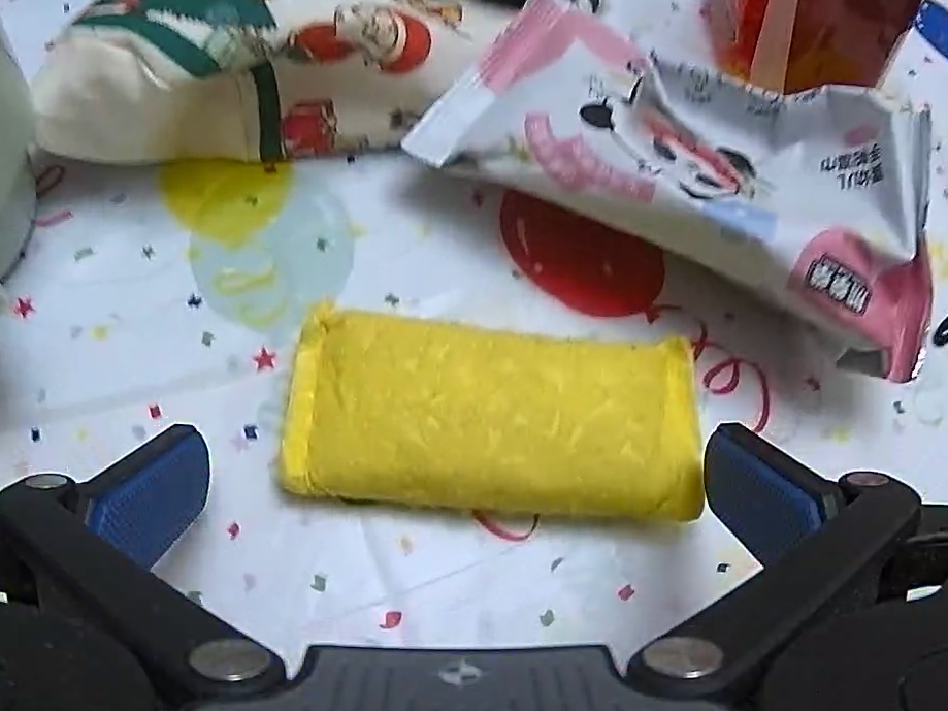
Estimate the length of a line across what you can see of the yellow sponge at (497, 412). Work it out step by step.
Actual size ≈ 3.7 cm
Edge pixels: (489, 510), (505, 332)
Size in the image = √((505 − 489)² + (510 − 332)²) = 179 px
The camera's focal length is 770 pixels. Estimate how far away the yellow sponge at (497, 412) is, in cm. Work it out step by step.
Depth = focal length × actual size ÷ size in the image = 770 × 3.7 ÷ 179 = 15.9 cm
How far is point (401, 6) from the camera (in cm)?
19.7
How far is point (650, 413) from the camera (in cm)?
15.2
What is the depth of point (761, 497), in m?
0.109
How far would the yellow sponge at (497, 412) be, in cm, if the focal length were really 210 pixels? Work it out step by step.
Depth = focal length × actual size ÷ size in the image = 210 × 3.7 ÷ 179 = 4.3 cm
